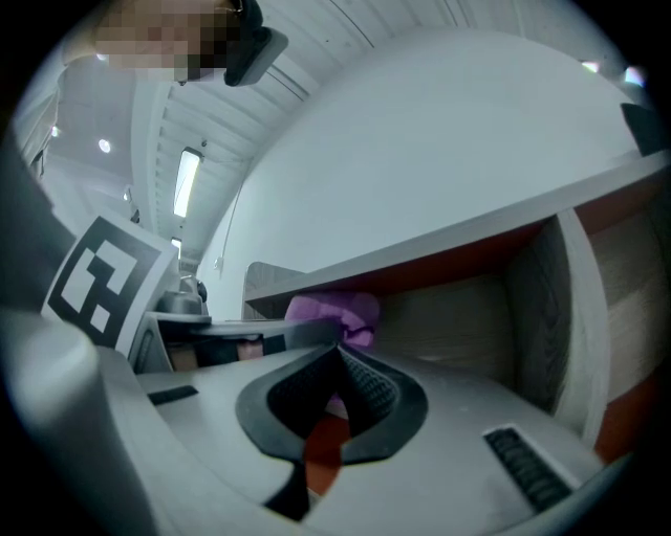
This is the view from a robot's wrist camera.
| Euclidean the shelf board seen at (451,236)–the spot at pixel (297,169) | 602mm |
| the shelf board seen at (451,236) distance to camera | 66mm |
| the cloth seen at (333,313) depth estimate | 129mm |
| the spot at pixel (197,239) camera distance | 2576mm |
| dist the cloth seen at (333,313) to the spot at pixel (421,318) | 124mm |
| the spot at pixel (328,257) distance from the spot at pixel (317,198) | 177mm |
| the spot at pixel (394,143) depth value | 267mm |
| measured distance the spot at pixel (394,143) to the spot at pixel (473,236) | 317mm |
